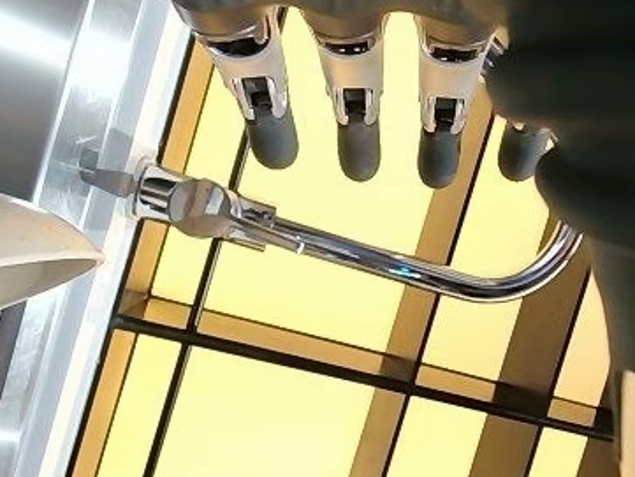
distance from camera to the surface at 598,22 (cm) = 5.3
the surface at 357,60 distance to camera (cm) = 15.2
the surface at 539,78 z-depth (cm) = 6.0
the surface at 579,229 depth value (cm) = 6.7
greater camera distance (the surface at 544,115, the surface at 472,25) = surface at 472,25
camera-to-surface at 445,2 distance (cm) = 9.3
